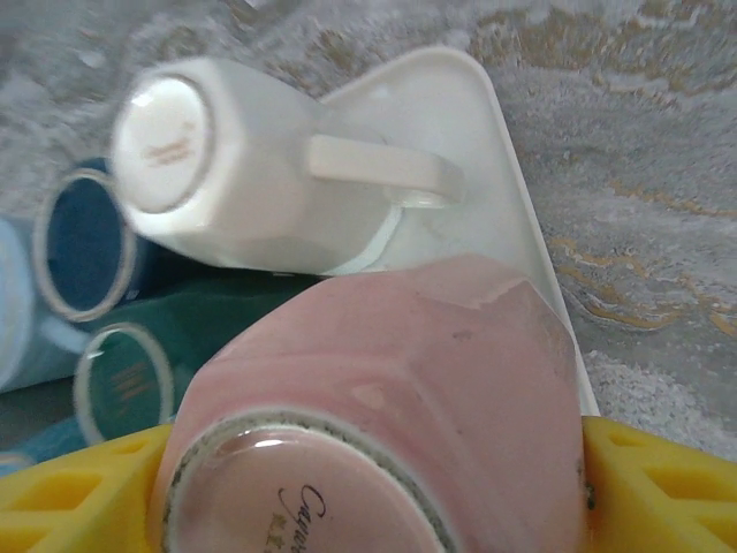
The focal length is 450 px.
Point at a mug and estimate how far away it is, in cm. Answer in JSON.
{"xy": [238, 172], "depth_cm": 13.8}
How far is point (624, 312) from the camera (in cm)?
18.7
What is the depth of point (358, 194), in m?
0.18
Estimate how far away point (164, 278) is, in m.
0.20
